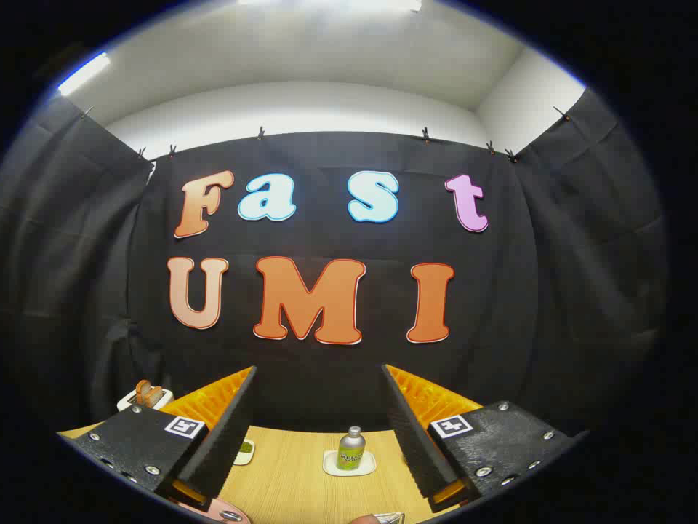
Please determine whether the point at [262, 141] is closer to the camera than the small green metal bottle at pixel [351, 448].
No.

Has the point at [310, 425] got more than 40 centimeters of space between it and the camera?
Yes.

